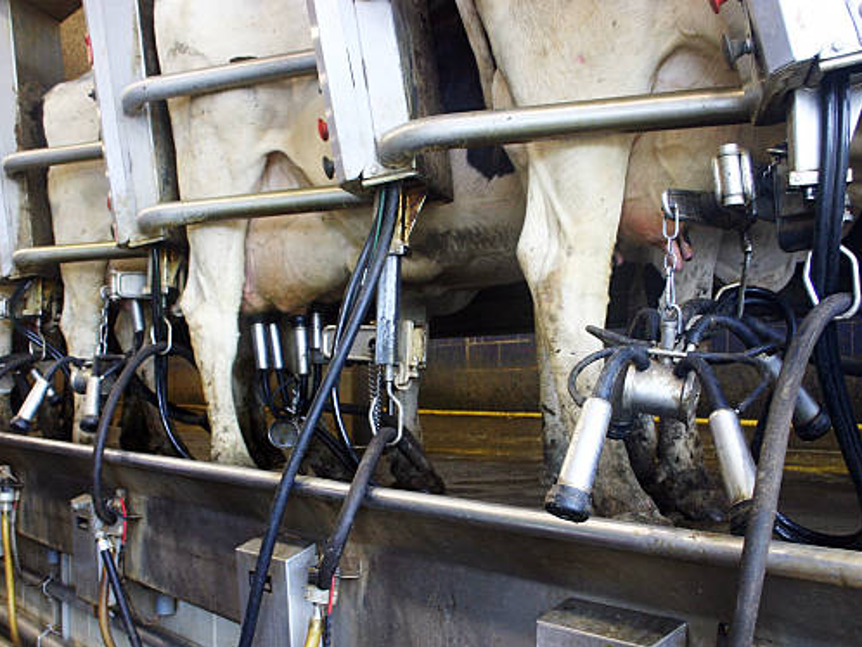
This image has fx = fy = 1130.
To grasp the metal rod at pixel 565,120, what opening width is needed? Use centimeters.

4.1 centimeters

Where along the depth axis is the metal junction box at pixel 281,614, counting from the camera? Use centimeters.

179.9 centimeters

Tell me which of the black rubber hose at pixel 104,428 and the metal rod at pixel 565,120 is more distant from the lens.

the black rubber hose

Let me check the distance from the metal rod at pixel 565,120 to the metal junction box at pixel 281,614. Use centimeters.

88.7 centimeters

